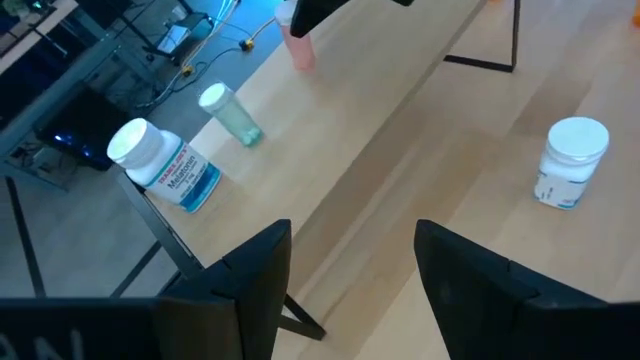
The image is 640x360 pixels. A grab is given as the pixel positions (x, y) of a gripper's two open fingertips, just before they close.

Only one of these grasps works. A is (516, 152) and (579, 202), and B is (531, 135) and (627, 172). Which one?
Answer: B

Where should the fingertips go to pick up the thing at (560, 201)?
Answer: [[531, 149], [613, 172]]

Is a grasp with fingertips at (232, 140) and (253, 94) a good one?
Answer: Yes

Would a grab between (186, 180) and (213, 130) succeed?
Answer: No

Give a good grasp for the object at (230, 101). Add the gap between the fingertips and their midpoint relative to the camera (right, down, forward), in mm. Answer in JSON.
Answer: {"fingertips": [[213, 135], [254, 98]], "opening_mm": 51, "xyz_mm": [-81, -60, 297]}

